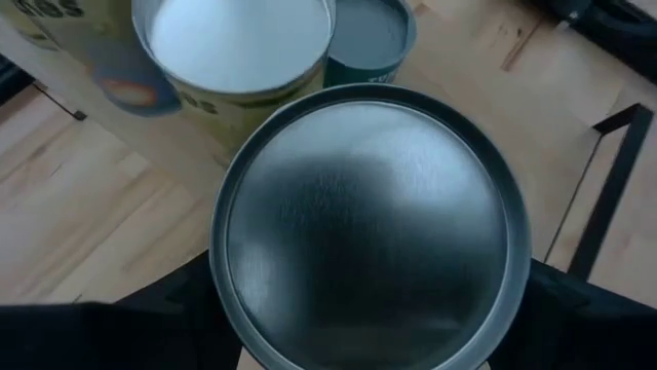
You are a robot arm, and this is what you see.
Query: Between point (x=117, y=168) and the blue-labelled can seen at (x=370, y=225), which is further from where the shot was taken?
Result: point (x=117, y=168)
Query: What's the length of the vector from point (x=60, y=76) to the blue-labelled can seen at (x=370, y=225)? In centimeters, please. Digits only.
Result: 22.7
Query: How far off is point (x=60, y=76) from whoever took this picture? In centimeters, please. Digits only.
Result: 20.0
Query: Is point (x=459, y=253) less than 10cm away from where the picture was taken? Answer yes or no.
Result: yes
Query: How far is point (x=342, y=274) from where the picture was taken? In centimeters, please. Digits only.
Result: 7.3
